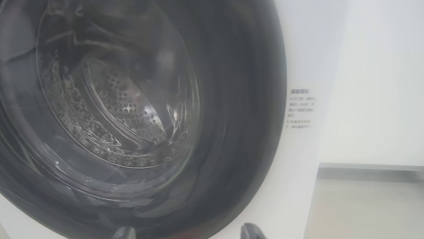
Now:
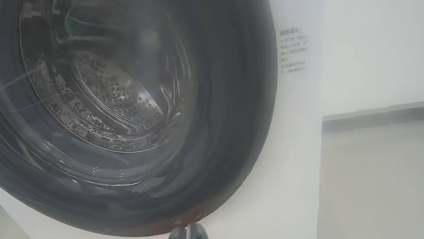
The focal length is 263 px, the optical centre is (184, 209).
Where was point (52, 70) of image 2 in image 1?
[63, 69]
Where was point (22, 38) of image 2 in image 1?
[40, 38]
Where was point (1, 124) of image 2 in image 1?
[0, 117]
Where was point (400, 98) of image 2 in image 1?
[390, 159]
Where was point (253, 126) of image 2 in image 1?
[252, 171]
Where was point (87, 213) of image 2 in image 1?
[70, 220]
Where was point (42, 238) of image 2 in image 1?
[19, 235]
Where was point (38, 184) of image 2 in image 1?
[26, 182]
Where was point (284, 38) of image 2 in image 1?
[294, 96]
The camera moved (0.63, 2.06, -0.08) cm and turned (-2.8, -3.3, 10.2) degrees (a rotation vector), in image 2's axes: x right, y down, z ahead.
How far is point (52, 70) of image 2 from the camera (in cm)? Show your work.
Match in image 1: (63, 69)
Lens distortion: small
With the camera's turn undone = (63, 69) rotated by (2.8, 3.3, -10.2) degrees = (54, 79)
Shift in y = 79 - 70 = 9 px, too small to triangulate
Depth ≈ 38.5 cm
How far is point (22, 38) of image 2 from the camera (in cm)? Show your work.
Match in image 1: (40, 38)
Lens distortion: too large to triangulate
Depth ≈ 34.3 cm
